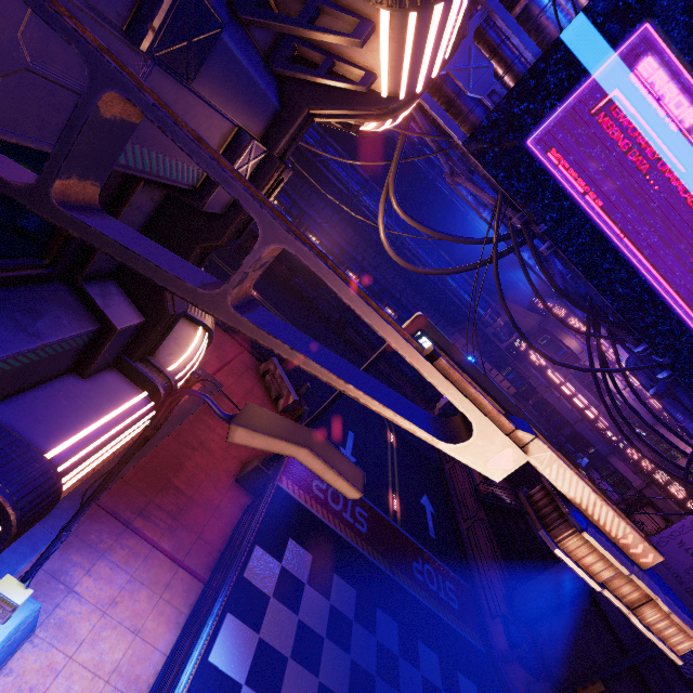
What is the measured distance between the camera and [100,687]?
216 inches

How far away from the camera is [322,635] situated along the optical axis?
8969 millimetres

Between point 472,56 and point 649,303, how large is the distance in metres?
7.35

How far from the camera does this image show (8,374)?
2760 millimetres

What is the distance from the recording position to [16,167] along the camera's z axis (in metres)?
1.10

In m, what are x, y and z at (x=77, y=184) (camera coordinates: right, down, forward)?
(-0.81, -0.49, 1.04)

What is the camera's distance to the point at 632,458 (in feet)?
106

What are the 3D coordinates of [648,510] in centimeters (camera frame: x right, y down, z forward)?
(2520, 1371, 2895)

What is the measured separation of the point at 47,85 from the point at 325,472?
9.82 feet

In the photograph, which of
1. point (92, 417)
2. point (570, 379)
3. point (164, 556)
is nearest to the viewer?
point (92, 417)

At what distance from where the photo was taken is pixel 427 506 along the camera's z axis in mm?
18359

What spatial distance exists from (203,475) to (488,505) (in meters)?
21.1

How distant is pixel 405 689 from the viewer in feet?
31.3

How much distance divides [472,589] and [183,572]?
13.7 meters

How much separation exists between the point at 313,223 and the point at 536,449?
3250 centimetres

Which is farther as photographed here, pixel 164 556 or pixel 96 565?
pixel 164 556

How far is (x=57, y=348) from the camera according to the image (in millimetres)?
3076

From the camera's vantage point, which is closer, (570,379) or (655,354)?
(655,354)

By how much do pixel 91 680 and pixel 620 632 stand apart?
17.7 metres

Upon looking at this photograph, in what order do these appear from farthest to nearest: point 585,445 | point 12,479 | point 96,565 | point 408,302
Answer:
1. point 585,445
2. point 408,302
3. point 96,565
4. point 12,479

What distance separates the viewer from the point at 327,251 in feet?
103

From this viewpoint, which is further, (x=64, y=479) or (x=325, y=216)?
(x=325, y=216)

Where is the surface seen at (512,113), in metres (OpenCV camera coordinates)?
(3.72, -5.23, 7.76)
